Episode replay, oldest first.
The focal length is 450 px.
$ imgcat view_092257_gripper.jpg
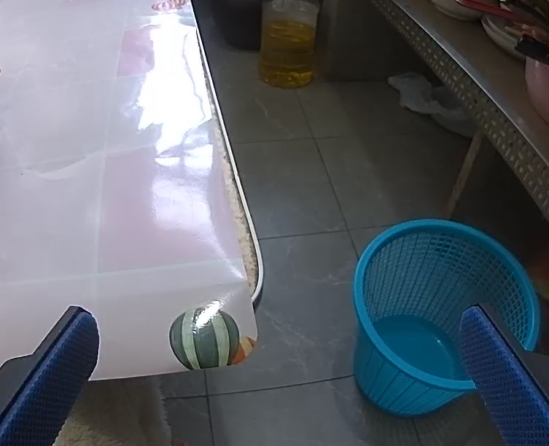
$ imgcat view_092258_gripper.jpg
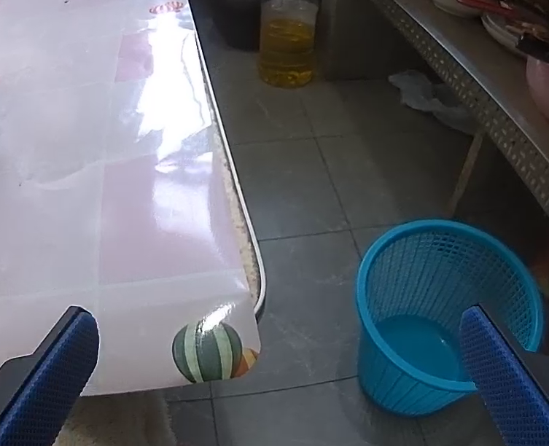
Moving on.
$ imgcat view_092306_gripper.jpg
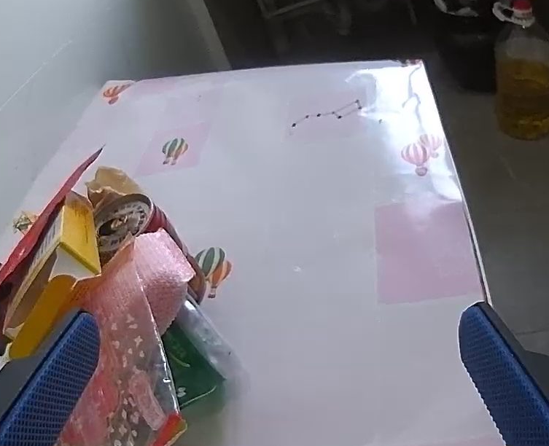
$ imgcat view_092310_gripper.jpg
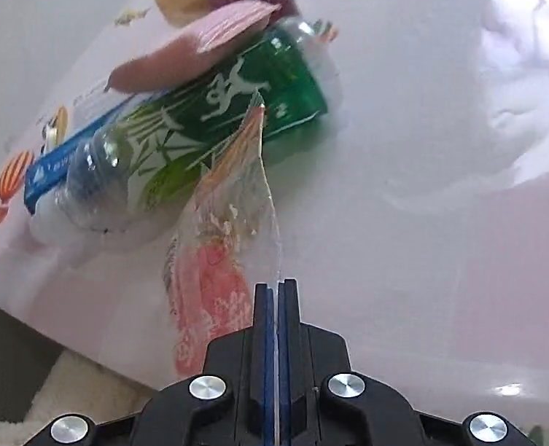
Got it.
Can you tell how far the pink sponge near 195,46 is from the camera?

0.240 metres

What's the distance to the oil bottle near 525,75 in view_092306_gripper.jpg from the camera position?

0.918 metres

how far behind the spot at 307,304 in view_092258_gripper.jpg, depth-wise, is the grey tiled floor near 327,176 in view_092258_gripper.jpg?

0.218 metres

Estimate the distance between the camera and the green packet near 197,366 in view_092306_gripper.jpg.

0.264 metres

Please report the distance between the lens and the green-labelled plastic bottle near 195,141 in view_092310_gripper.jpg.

0.260 metres

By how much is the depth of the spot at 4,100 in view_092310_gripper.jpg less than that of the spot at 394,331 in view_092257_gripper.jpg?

0.210 metres

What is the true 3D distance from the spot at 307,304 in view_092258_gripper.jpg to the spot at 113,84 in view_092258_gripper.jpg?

0.521 metres

